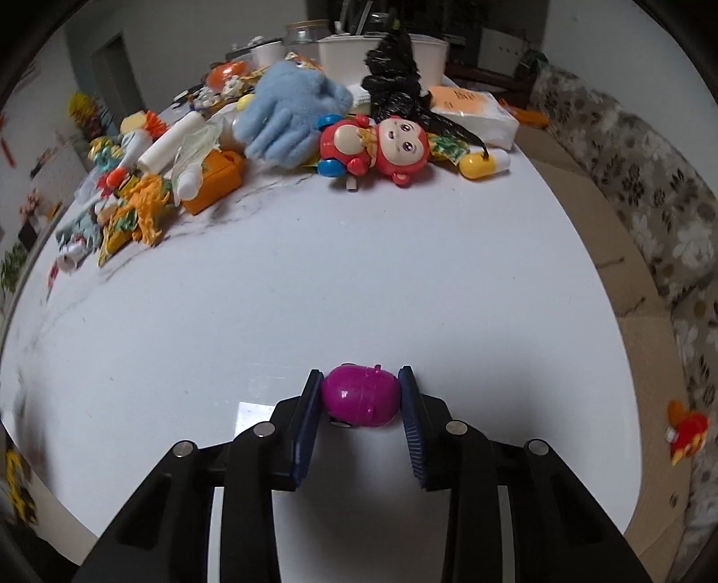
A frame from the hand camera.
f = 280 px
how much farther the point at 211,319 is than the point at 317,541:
2.2 inches
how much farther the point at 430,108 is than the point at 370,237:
1.7 inches
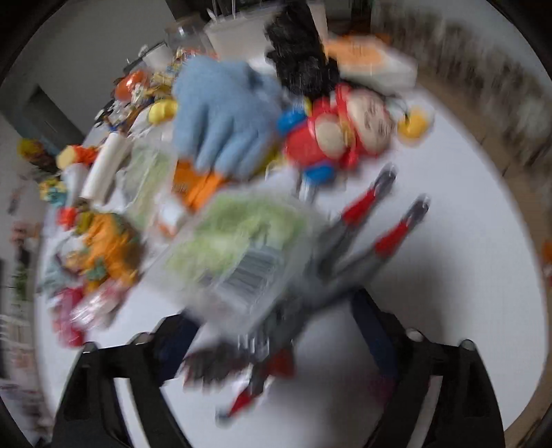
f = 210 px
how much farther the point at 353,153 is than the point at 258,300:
1.5 inches
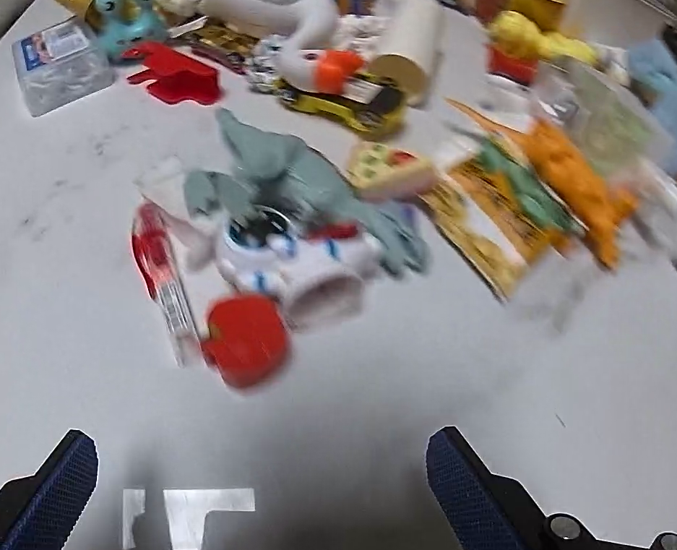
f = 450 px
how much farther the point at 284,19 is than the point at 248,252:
3.3 inches
